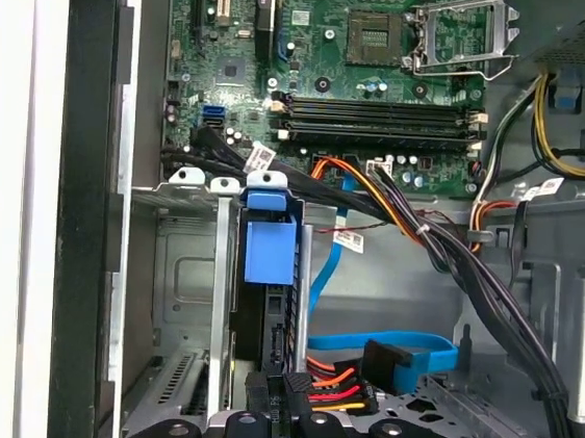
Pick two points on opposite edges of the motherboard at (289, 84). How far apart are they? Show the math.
Actual size: about 24.4 cm
Edge pixels: (168, 83), (484, 88)
Apparent size = sqrt((484 - 168)^2 + (88 - 83)^2) = 316 px
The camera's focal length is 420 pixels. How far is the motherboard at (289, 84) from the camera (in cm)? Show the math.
Distance from the camera = focal length * actual size / apparent size = 420 * 24.4 / 316 = 32.4 cm
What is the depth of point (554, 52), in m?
0.271
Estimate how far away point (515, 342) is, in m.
0.208
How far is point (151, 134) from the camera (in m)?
0.279
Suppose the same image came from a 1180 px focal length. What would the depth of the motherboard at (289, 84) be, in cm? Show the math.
Distance from the camera = focal length * actual size / apparent size = 1180 * 24.4 / 316 = 91.1 cm
